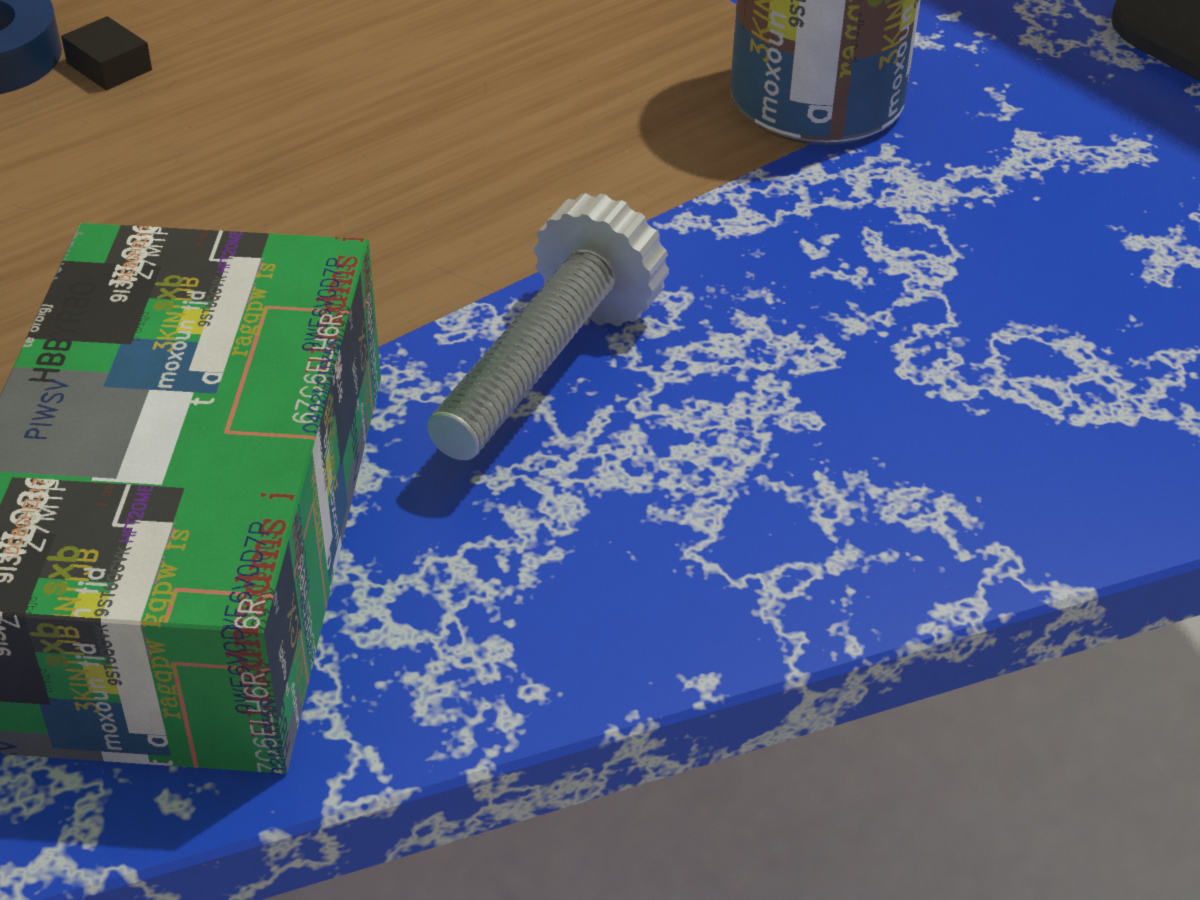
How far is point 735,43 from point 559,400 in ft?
0.66

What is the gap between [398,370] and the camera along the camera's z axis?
0.66 metres

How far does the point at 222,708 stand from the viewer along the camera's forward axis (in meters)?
0.51

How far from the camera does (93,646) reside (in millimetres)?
499

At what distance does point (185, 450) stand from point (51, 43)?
330 millimetres

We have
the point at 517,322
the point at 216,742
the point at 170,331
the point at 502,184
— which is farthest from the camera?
the point at 502,184

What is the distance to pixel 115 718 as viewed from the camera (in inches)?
20.48

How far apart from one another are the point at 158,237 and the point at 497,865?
2.467 ft

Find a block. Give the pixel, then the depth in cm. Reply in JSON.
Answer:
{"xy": [106, 53], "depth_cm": 78.4}

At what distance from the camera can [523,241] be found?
0.72 m

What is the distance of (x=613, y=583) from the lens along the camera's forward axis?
58.9cm

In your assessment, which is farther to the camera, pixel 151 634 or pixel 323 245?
pixel 323 245

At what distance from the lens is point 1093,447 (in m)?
0.64

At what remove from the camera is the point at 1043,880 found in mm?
1269

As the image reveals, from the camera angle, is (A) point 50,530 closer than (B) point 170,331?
Yes

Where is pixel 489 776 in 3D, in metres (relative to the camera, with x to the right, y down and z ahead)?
(-0.032, 0.094, 0.536)

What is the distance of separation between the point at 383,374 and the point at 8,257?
161 millimetres

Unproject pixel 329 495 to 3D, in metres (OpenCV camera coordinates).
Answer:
(-0.083, 0.014, 0.572)
